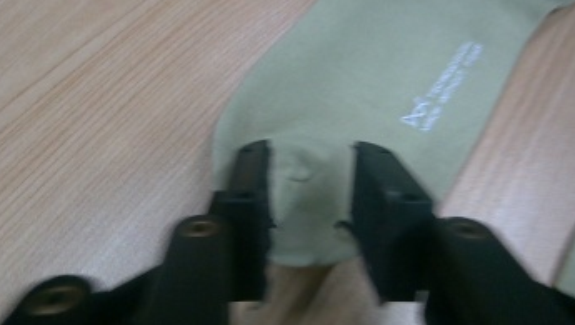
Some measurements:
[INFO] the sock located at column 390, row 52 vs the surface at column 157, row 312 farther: the sock located at column 390, row 52
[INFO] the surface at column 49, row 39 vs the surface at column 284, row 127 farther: the surface at column 49, row 39
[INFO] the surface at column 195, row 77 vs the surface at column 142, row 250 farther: the surface at column 195, row 77
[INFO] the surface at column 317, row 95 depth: 13.4 centimetres
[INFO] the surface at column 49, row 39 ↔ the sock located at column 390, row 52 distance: 13.7 centimetres
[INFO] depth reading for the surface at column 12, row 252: 11.4 centimetres
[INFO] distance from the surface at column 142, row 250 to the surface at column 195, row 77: 6.6 centimetres
